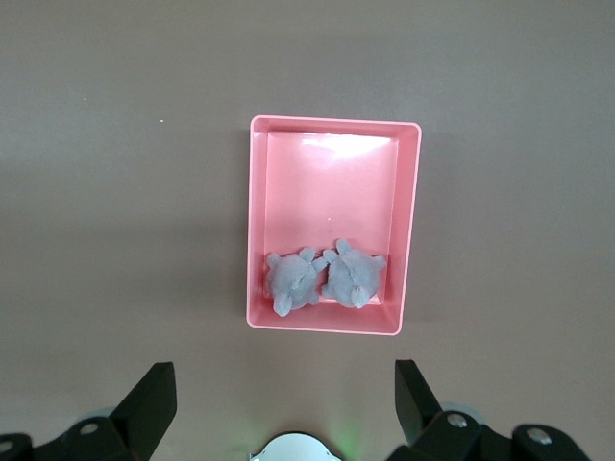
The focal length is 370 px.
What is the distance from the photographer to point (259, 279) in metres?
0.638

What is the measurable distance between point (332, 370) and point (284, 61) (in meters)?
0.551

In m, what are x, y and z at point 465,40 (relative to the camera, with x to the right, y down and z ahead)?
(0.247, -0.303, 0.583)

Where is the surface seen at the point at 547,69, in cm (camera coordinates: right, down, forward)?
(37.8, -25.9, 58.6)

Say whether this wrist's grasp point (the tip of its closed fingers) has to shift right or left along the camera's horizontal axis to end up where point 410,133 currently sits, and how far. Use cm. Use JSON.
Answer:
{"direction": "right", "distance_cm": 16.0}

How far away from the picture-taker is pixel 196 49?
0.599 metres

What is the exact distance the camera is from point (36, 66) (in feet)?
2.007

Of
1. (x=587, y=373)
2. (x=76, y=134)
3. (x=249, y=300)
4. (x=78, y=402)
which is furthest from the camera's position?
(x=78, y=402)

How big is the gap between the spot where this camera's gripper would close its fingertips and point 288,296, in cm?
43.7

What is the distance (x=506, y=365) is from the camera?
685 mm

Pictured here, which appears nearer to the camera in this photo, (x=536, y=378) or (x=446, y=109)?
(x=446, y=109)

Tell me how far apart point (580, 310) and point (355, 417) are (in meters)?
0.457

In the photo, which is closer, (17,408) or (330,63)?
(330,63)

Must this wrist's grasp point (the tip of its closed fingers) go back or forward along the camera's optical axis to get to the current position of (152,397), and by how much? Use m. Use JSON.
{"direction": "back", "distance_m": 0.037}

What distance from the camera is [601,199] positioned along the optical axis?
0.621 meters

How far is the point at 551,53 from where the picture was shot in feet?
1.908

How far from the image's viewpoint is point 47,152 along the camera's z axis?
0.638m

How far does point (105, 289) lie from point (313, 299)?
1.268 feet

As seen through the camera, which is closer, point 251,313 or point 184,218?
point 251,313

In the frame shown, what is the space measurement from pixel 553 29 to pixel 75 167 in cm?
81.7

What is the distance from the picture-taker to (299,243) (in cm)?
65.8

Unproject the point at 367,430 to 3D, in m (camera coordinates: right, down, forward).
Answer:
(0.113, 0.388, 0.720)

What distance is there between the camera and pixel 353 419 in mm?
716

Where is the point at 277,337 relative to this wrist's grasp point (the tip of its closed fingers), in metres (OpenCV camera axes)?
(-0.049, 0.136, 0.525)

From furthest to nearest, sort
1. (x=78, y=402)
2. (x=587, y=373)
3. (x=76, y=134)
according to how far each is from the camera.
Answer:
(x=78, y=402) > (x=587, y=373) > (x=76, y=134)

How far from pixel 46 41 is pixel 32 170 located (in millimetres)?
215

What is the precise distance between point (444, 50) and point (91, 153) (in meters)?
0.611
